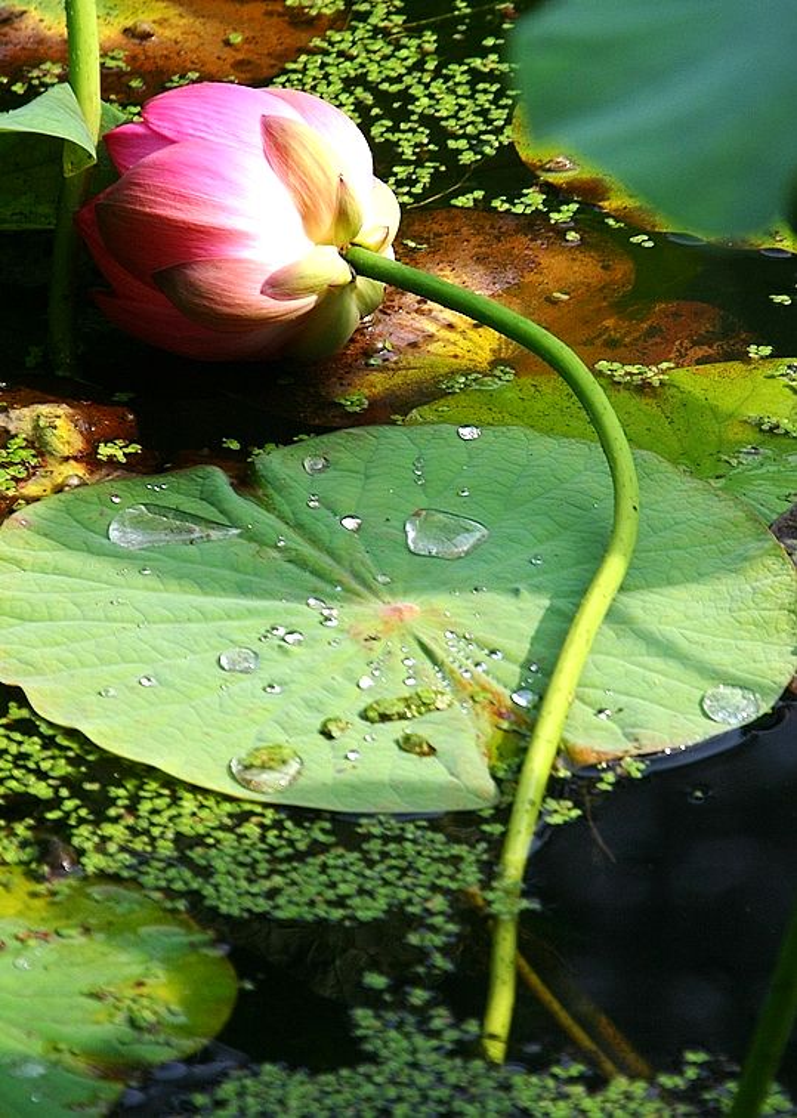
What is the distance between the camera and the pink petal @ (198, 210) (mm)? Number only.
771
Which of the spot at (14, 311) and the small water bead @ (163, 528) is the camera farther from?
spot at (14, 311)
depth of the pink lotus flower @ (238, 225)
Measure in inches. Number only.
30.4
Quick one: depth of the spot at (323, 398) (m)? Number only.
0.861
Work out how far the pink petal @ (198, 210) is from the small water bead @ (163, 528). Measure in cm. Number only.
10.8
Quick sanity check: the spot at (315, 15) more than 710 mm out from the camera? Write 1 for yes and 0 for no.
1
